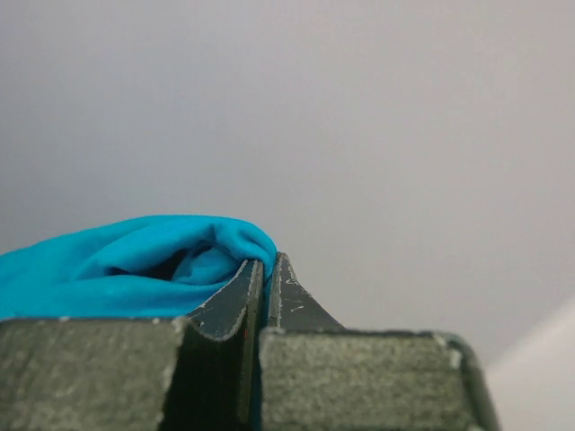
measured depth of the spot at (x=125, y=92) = 14.6 inches
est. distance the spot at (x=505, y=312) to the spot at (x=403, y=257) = 13.0 inches
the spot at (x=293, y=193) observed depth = 18.7 inches
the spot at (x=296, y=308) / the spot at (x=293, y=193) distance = 15.5 inches
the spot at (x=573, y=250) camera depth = 25.0 inches
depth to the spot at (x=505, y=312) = 28.6 inches
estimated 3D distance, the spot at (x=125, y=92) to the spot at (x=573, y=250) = 30.3 inches
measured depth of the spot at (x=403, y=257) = 22.8 inches
